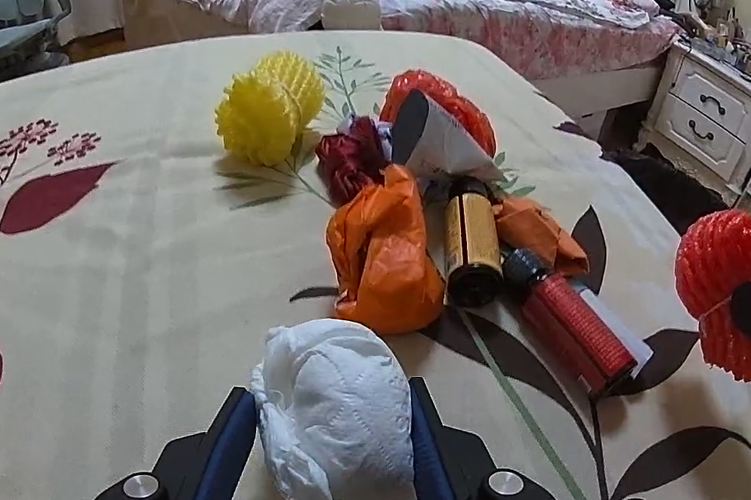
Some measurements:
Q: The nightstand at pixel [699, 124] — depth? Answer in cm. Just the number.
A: 133
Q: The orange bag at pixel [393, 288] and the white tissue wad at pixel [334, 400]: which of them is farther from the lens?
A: orange bag
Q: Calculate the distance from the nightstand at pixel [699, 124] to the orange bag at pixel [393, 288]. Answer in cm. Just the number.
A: 201
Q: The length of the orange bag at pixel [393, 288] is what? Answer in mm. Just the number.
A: 55
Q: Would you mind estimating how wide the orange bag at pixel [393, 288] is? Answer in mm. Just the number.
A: 35
